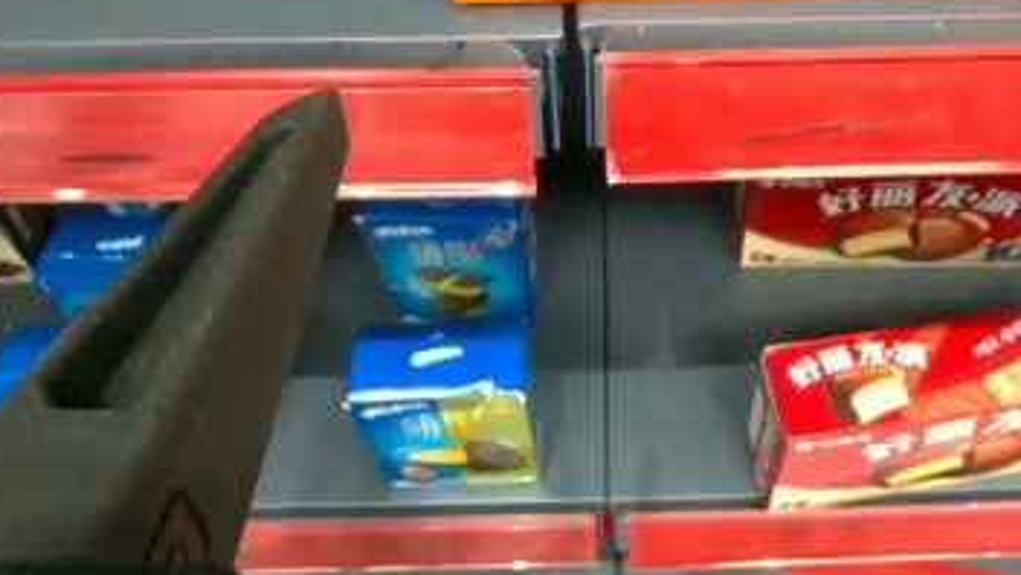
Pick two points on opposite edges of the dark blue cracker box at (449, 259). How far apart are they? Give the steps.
Real size ≈ 10.1 cm
Edge pixels: (375, 259), (532, 259)
Size in the image = 532 - 375 = 157 px
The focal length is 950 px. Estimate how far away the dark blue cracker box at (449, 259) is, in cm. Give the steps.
Distance = focal length · real size / size in the image = 950 · 10.1 / 157 = 61.1 cm
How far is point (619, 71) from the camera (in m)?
0.28
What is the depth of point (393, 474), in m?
0.60
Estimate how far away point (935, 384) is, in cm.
54.5
